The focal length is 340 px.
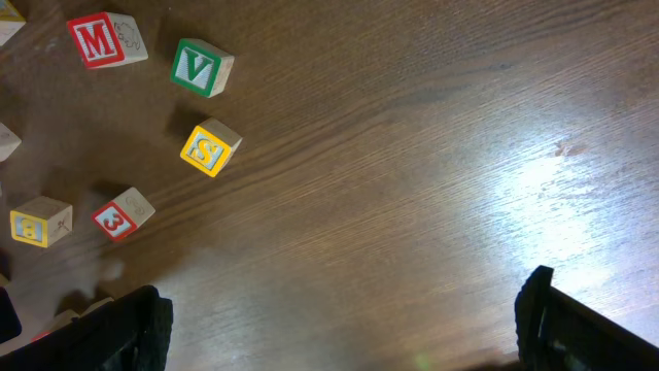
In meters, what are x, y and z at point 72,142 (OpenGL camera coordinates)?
(-0.219, 0.036, -0.285)

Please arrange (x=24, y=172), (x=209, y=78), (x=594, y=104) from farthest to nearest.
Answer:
(x=24, y=172), (x=594, y=104), (x=209, y=78)

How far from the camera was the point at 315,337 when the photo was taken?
365 millimetres

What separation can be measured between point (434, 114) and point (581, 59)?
111 millimetres

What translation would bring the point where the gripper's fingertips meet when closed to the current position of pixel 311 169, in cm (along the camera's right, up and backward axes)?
(-1.3, 4.8, -19.2)

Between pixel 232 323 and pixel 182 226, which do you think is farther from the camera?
pixel 232 323

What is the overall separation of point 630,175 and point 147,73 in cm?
40.5

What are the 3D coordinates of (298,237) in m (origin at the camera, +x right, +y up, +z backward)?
(-0.027, -0.049, -0.314)

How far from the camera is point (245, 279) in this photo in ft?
1.104

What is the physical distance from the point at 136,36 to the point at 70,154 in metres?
0.126

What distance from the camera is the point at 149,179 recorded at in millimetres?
296

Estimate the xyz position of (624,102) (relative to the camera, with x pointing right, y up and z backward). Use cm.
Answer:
(23.0, 6.4, -25.5)

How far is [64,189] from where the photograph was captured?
11.93 inches

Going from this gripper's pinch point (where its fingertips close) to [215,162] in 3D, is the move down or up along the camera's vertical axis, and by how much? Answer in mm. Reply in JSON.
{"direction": "up", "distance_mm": 52}

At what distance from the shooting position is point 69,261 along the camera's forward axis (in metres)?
0.336

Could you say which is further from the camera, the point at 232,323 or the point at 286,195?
the point at 232,323

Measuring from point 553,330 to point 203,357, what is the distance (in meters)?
0.400

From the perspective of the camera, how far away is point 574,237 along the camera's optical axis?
30.5 centimetres

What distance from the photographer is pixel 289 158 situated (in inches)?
11.13

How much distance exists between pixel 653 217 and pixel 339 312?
301mm

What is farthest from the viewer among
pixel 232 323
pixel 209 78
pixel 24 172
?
pixel 232 323

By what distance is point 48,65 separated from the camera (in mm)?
260

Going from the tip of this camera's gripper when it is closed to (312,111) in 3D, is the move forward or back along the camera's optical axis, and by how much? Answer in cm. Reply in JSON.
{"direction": "forward", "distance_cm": 17.2}

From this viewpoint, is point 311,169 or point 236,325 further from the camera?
point 236,325

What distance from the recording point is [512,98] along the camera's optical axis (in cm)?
25.7

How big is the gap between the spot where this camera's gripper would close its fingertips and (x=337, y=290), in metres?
0.253

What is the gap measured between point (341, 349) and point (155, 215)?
9.54 inches
